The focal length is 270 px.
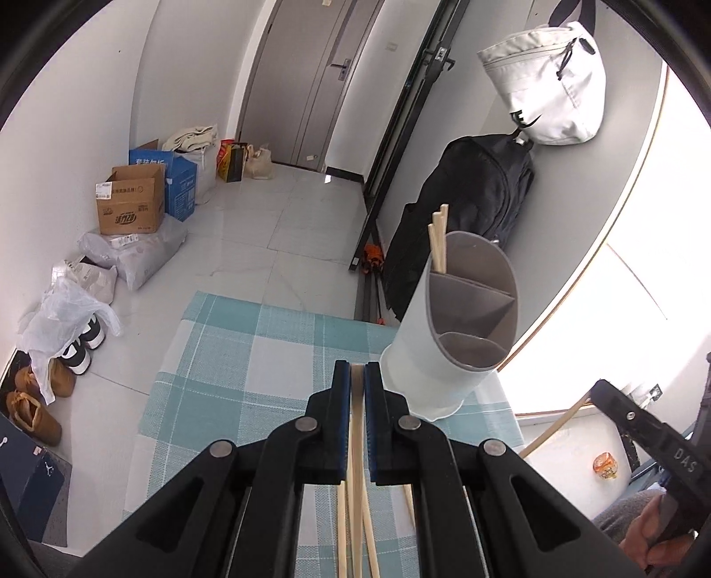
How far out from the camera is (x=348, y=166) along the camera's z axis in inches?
87.54

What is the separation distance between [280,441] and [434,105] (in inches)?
52.80

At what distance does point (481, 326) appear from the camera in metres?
0.268

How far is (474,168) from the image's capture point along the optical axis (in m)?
0.420

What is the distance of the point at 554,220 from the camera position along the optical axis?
1.218 feet

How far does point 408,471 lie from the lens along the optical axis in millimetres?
62

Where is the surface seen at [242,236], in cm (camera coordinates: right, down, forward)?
(-51.6, -30.8, 115.8)

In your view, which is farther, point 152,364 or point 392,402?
point 152,364

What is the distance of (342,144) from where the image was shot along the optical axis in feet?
6.850

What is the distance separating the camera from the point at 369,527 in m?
0.176

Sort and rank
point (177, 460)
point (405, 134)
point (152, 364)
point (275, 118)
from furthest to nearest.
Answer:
point (275, 118), point (405, 134), point (152, 364), point (177, 460)

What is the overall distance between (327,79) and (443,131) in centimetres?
151.2

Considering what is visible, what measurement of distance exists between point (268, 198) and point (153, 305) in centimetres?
105.0

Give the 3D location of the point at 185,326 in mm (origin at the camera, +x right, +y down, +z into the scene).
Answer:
(-191, 26, 267)

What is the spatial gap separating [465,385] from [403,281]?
38.2 cm

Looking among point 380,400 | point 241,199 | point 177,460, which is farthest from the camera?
point 241,199

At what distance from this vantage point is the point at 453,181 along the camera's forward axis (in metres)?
0.472

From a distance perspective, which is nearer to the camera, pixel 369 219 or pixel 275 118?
pixel 369 219

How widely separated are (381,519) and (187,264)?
3.430 ft

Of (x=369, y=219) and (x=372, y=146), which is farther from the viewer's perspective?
(x=372, y=146)

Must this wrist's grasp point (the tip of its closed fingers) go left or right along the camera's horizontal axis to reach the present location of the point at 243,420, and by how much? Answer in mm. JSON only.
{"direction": "left", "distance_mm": 102}

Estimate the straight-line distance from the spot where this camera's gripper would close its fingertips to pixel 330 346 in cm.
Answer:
19.6

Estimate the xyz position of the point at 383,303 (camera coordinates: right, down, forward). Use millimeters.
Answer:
(113, -3, 1072)

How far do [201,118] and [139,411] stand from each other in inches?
70.22

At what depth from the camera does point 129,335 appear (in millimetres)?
616

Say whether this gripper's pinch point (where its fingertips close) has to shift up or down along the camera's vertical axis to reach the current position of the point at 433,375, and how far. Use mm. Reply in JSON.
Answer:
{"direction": "down", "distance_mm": 30}

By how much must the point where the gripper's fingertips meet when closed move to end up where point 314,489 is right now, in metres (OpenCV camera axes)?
(-0.034, 0.124, 0.063)
